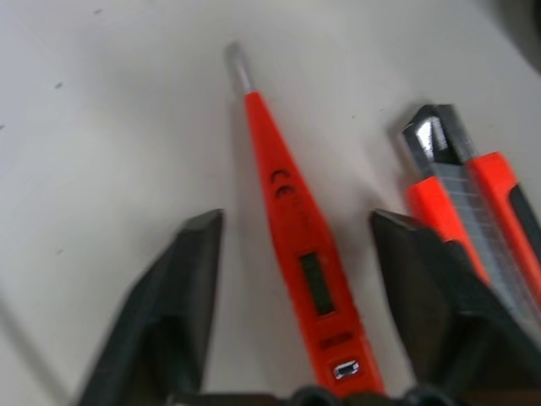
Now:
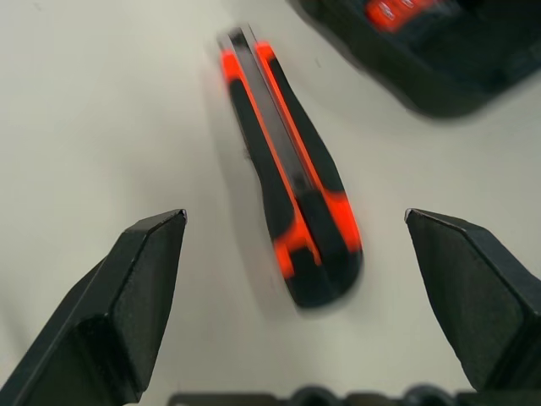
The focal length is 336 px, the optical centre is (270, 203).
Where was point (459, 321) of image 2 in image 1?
on the gripper
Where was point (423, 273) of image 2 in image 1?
on the gripper
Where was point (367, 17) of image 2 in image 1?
out of view
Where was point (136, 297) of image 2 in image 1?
on the gripper
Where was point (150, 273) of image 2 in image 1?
on the gripper
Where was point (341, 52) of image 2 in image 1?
out of view
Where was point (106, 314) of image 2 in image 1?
on the gripper
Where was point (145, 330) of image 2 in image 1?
on the gripper
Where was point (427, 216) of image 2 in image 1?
on the gripper
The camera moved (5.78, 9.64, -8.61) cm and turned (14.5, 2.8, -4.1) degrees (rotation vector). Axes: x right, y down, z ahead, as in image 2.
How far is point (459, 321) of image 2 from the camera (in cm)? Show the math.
Same point in image 1: it moves with the camera, so can't triangulate
Estimated depth: about 7.6 cm
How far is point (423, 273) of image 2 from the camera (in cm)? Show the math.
Same point in image 1: it moves with the camera, so can't triangulate
Estimated depth: about 9.3 cm
